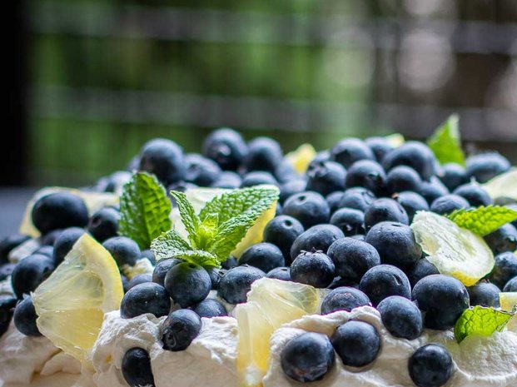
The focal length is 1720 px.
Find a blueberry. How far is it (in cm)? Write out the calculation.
Location: (440, 300)
Opposite edges: (429, 275), (453, 325)
Span in the image = √((453 - 429)² + (325 - 275)²) = 55 px
Actual span ≈ 1.7 cm
Distance from the camera = focal length × actual span / span in the image = 1720 × 1.7 / 55 = 53.2 cm
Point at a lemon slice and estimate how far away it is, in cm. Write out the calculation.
Location: (78, 297)
Opposite edges: (62, 349), (96, 242)
Span in the image = √((96 - 62)² + (349 - 242)²) = 112 px
Actual span ≈ 3.6 cm
Distance from the camera = focal length × actual span / span in the image = 1720 × 3.6 / 112 = 55.3 cm
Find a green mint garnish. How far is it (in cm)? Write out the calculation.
Location: (144, 209)
Opposite edges: (143, 172), (145, 248)
Span in the image = √((145 - 143)² + (248 - 172)²) = 76 px
Actual span ≈ 2.6 cm
Distance from the camera = focal length × actual span / span in the image = 1720 × 2.6 / 76 = 58.8 cm
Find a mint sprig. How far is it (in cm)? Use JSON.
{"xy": [484, 218], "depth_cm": 56.4}
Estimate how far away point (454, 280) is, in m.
0.525
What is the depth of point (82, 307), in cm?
55.7
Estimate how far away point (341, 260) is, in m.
0.539
